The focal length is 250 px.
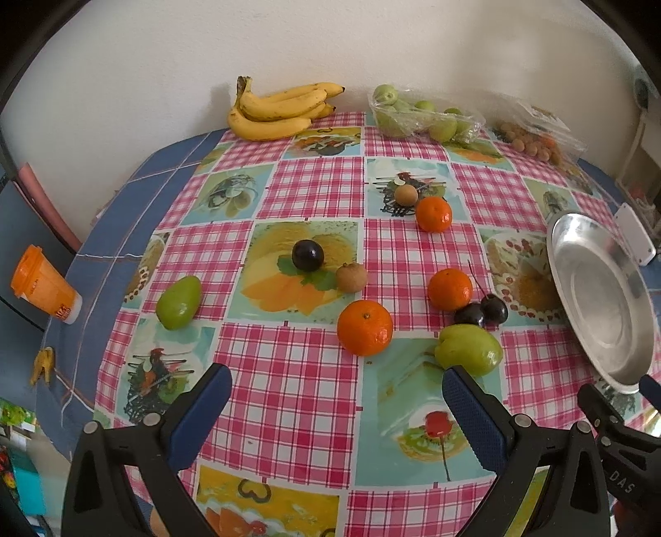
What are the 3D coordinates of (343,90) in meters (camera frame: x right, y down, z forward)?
(0.016, -0.378, 0.370)

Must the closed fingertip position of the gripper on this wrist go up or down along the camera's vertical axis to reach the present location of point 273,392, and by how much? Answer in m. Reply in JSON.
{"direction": "down", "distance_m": 0.043}

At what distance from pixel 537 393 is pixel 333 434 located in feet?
0.567

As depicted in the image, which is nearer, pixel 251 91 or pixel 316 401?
pixel 316 401

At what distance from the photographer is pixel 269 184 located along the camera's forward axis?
1.017 ft

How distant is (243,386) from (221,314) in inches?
2.86

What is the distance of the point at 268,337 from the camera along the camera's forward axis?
0.203 metres

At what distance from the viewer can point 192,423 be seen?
0.223 ft

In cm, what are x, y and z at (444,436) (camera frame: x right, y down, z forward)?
(7.9, 10.5, 14.9)

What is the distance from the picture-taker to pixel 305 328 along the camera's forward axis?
20.5cm

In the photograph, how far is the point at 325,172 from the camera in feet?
1.009

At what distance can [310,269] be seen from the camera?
22.5 centimetres

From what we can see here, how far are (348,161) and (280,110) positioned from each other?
172 mm

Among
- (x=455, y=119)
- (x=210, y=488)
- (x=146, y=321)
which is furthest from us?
(x=455, y=119)

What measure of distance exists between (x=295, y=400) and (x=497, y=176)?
37.9 centimetres

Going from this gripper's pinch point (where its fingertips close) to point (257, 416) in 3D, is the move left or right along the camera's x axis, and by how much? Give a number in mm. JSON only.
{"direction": "left", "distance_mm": 59}

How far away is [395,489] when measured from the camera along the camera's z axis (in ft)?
0.435

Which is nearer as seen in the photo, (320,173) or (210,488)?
(210,488)

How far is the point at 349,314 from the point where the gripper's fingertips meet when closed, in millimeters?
48

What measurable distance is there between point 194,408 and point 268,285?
0.543 feet

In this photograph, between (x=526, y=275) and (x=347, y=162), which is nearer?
(x=526, y=275)

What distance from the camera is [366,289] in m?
0.218

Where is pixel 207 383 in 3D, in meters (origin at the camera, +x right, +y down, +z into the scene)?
(-0.049, 0.035, 0.084)

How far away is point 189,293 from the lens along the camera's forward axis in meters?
0.203

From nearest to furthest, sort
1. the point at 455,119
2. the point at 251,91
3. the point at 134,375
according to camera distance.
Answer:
the point at 134,375 < the point at 455,119 < the point at 251,91

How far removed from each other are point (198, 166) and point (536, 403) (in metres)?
0.578

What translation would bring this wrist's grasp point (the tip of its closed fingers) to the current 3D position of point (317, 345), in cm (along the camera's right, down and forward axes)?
(-1.4, 0.8, 6.6)
